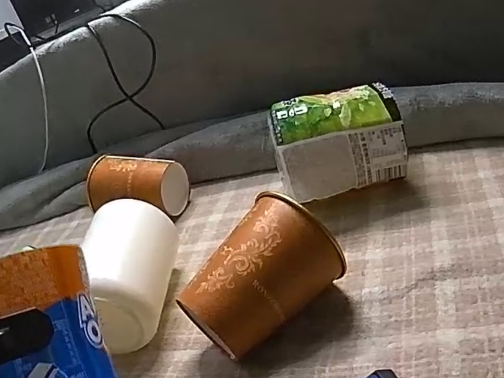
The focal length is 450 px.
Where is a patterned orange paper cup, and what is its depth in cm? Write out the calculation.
Pixel: (278, 259)
Edge pixels: (207, 334), (315, 218)
Apparent size = √((315 − 207)² + (334 − 218)²) = 158 px
Actual size ≈ 8.6 cm
Depth = focal length × actual size / apparent size = 450 × 8.6 / 158 = 24.5 cm
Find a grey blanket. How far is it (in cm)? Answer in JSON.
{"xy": [221, 140], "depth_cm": 43.3}
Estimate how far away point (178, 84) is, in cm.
44.7
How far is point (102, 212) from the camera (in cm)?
33.2
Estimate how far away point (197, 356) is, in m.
0.28
